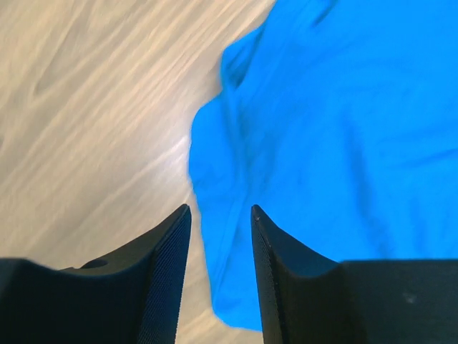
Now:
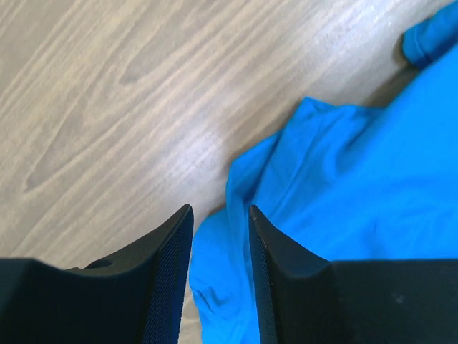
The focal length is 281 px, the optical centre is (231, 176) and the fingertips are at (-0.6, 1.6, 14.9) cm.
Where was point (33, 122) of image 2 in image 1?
[43, 26]
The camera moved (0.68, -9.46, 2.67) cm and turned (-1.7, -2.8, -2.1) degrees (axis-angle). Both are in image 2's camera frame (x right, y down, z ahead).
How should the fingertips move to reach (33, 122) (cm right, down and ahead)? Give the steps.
In image 1: (43, 26)
Lens distortion: small
With the camera's turn undone = (43, 26) rotated by (1.7, 2.8, 2.1) degrees = (65, 13)
Parallax in y = 13 - 122 = -109 px
Pixels from centre = 13 - 176 = -163 px
Depth = (focal length × move down - pixels from centre × move ahead) / parallax = (281 × (-9.46) - (-163) × 2.67) / (-109) = (-2658.26 - (-435.21)) / (-109) = -2223.05 / (-109) = 20.4 cm
Right of the camera = (x - centre x) × depth / focal length = (33 - 231) × 20.4 / 281 = -14.4 cm
Down from the camera = (y - centre y) × depth / focal length = (122 - 176) × 20.4 / 281 = -3.9 cm
Offset = (right, down, depth) - fingertips = (-14.4, -3.9, 20.4) - (-0.6, 1.6, 14.9) = (-13.8, -5.5, 5.5) cm
If I closed now, would that point be between the fingertips? no
